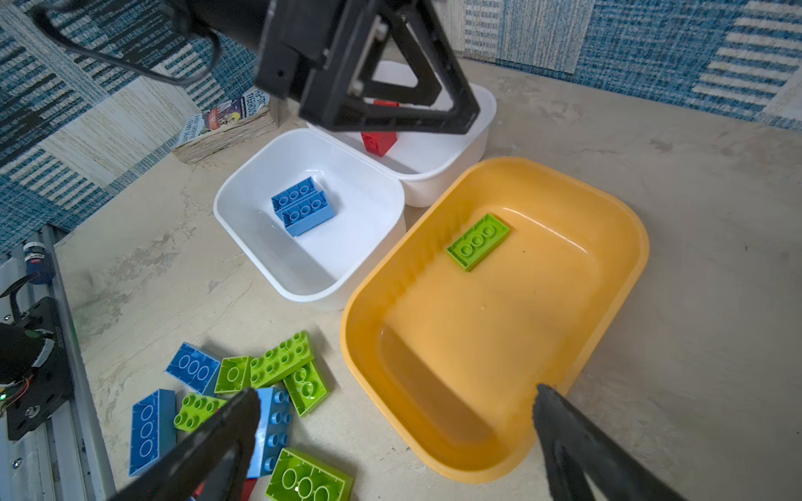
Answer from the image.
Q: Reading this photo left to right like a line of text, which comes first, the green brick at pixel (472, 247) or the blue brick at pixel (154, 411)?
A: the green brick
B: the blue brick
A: B
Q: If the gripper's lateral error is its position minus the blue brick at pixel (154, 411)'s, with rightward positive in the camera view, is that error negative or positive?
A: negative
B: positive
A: B
